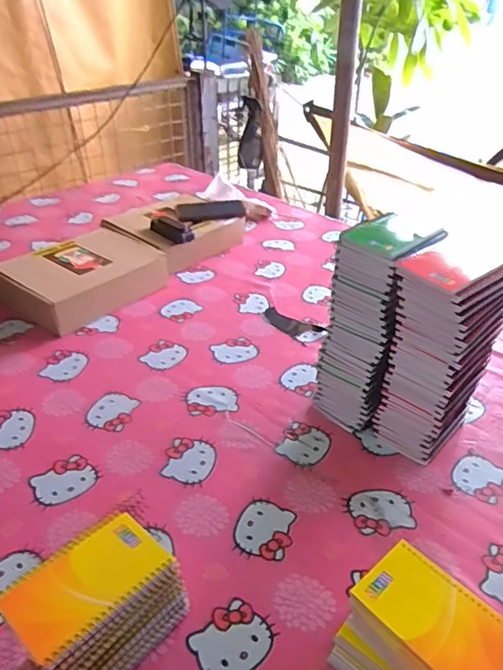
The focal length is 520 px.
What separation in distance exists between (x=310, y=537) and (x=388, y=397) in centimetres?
22.3

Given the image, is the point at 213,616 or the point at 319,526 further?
the point at 319,526

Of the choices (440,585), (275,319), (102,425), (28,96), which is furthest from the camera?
(28,96)

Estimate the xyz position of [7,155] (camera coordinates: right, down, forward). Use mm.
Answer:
(-684, -500, 1588)

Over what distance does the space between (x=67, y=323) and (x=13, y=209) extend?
62.7 centimetres

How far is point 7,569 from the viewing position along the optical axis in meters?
0.601

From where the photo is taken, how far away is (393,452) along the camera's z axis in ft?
2.431

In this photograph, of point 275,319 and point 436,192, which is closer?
point 275,319

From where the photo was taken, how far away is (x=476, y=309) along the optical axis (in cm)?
58.8

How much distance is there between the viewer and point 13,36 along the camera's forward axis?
61.15 inches

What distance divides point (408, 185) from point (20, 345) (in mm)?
1514

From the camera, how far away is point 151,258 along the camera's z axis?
113.2 cm

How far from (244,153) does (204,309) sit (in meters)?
1.284

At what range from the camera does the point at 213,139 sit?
2.049 metres

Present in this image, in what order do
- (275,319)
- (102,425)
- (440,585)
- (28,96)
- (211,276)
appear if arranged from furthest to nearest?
(28,96), (211,276), (275,319), (102,425), (440,585)

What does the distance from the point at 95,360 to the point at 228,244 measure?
0.482m

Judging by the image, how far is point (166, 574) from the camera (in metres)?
0.482

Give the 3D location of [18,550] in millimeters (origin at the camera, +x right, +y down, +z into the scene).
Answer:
(-276, 257, 623)

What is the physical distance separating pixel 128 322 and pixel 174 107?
108.1cm

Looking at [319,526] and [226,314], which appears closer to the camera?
[319,526]

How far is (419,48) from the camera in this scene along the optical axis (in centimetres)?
213.0

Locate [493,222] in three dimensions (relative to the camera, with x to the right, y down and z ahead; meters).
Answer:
(0.824, -0.379, 1.766)

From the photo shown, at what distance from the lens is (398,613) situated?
1.404 ft
